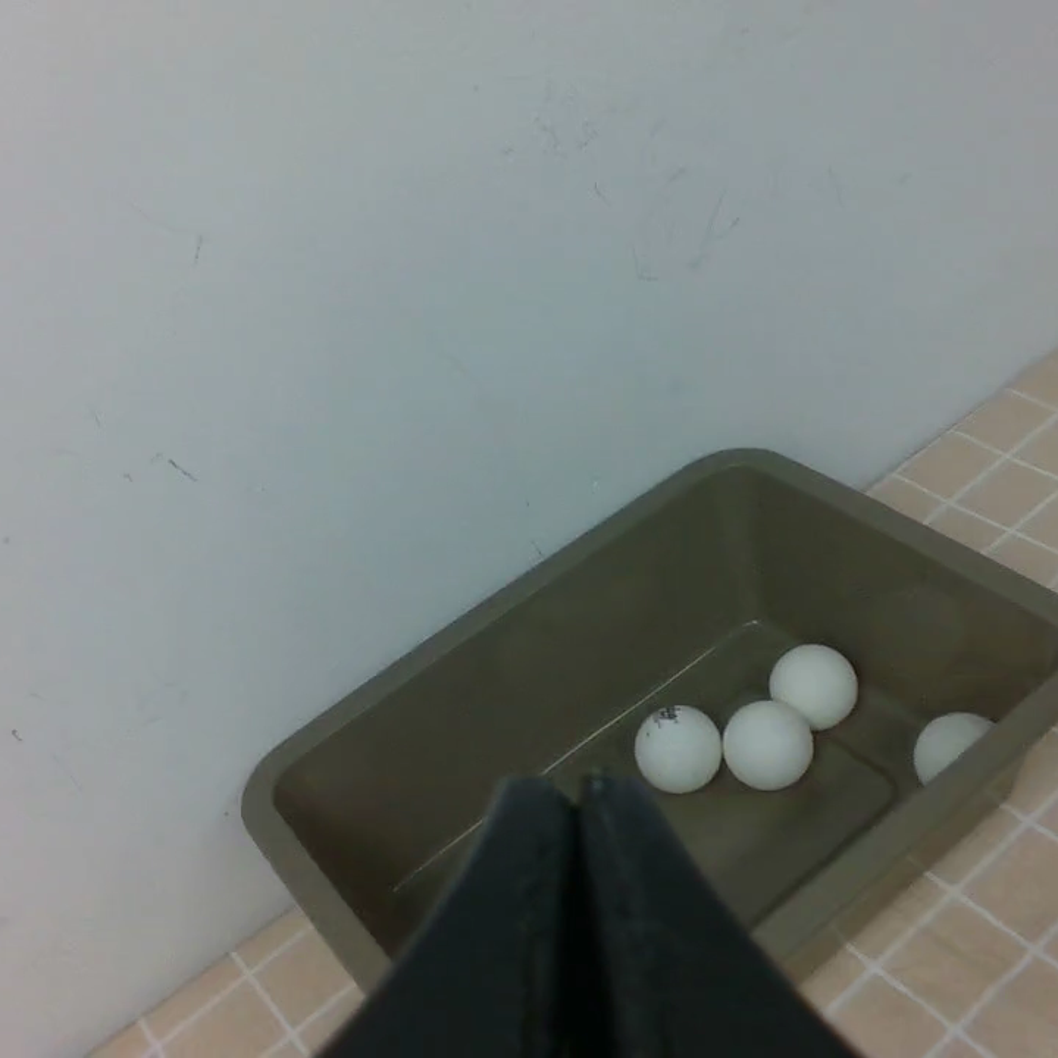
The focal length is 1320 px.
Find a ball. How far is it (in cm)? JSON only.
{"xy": [766, 732], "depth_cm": 58.9}
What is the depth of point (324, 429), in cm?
53.2
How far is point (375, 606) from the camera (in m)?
0.58
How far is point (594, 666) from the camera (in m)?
0.64
